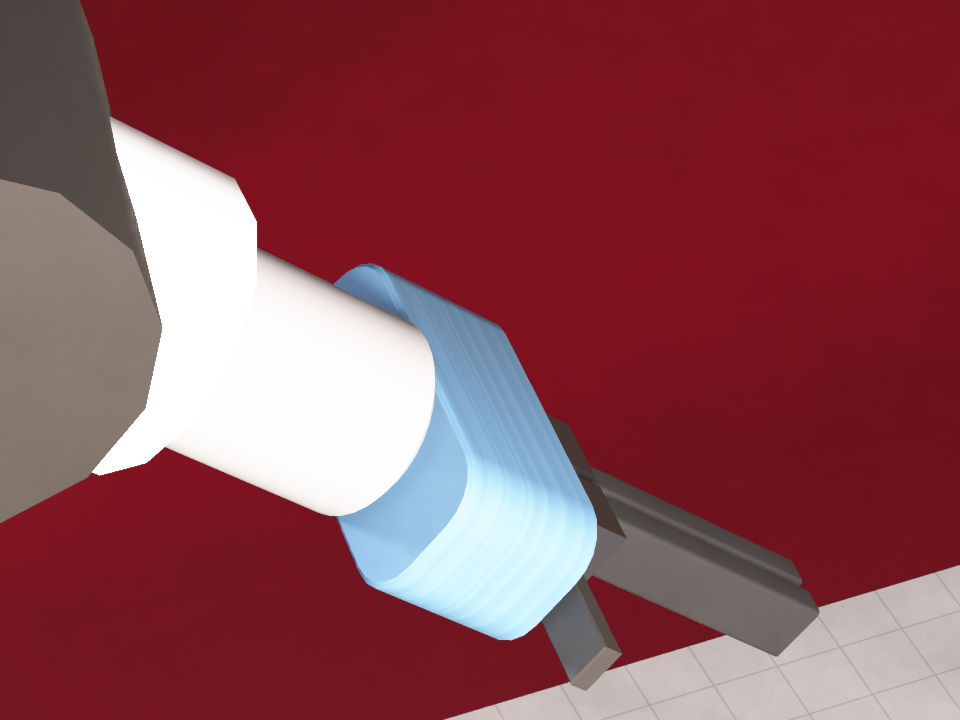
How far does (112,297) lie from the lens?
0.699 meters

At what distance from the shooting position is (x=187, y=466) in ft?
8.910

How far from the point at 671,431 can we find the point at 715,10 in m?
0.596

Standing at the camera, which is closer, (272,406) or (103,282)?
(103,282)

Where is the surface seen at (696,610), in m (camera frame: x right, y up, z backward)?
(0.056, -0.065, -0.889)

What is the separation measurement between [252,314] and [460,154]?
2.269 meters

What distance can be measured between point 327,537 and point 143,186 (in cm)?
192.4

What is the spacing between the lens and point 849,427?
2.761 metres

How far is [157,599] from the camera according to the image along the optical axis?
8.537ft

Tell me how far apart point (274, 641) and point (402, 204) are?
54.1 cm

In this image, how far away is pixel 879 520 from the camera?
8.788 ft

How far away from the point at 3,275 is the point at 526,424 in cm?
18.0

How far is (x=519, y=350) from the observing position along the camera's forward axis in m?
2.829

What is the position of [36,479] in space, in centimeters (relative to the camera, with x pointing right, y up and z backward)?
(-9.4, -2.5, -72.6)

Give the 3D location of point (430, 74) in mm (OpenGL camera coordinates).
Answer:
(-45, 261, -3121)

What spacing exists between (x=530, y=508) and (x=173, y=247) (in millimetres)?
115

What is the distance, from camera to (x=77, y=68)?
733 millimetres

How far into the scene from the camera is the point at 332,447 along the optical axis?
0.790 metres

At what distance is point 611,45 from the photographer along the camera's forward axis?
10.366 ft

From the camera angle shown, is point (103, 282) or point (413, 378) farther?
point (413, 378)

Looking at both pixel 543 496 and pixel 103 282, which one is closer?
pixel 103 282
